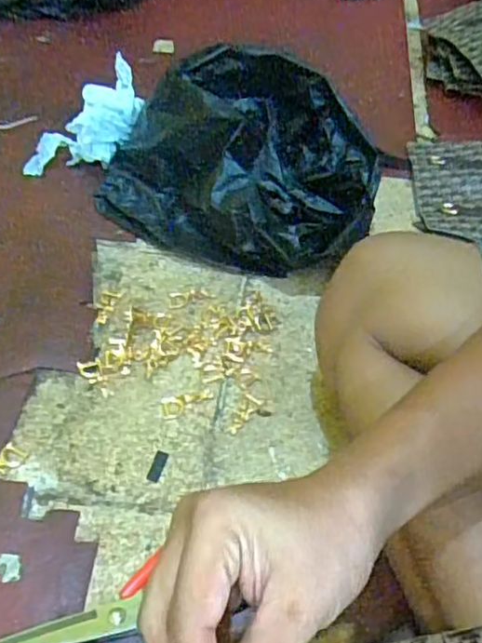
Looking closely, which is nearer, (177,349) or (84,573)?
(84,573)

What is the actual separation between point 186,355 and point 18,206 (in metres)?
0.310

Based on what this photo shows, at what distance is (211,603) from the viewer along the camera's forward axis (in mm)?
239

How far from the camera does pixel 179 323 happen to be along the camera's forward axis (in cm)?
63.5

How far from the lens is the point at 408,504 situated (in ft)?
0.971

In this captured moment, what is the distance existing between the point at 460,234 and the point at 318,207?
0.179 metres

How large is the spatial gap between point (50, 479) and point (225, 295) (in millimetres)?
267

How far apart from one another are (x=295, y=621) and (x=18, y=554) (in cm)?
29.0

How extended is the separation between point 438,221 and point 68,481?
533mm

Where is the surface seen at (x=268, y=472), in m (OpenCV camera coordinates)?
(0.024, 0.129, 0.520)

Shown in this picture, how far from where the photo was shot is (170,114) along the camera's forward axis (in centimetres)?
76.9

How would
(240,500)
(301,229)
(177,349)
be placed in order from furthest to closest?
(301,229), (177,349), (240,500)

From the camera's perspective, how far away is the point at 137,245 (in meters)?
0.729

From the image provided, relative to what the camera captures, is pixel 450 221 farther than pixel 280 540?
Yes

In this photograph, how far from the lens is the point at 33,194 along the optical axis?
0.772 meters

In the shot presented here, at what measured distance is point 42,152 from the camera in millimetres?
838

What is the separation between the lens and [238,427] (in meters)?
0.546

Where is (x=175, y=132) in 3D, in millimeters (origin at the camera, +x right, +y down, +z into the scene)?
(-80, -232, 772)

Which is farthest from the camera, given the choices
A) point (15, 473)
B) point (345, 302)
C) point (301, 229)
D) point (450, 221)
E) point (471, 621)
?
point (450, 221)

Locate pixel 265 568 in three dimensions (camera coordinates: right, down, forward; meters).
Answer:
(0.010, 0.102, 0.249)

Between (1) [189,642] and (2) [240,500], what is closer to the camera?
(1) [189,642]

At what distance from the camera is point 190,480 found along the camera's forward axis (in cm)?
50.9
